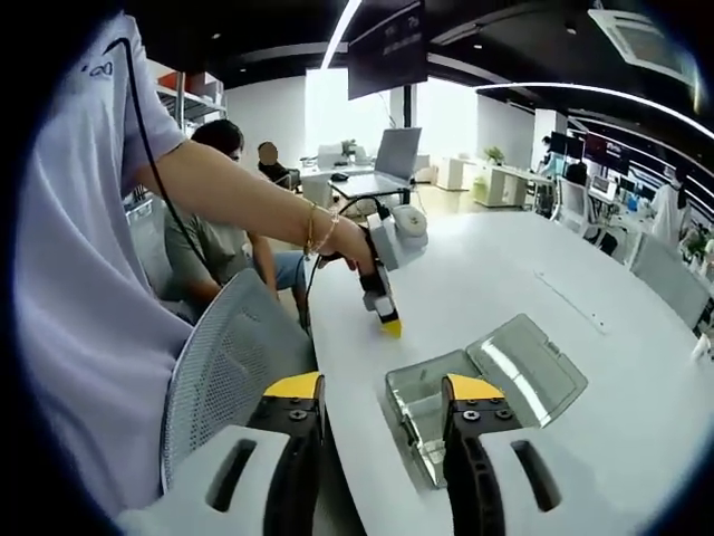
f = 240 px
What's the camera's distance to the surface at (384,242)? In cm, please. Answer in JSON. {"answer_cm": 29.8}
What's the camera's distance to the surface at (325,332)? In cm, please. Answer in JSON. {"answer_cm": 39.8}
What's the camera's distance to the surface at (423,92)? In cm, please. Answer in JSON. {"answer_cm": 381.3}
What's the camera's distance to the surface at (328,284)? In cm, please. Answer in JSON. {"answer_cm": 52.4}
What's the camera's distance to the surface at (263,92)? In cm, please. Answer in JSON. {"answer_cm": 307.2}
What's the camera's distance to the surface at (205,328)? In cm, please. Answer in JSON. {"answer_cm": 19.4}
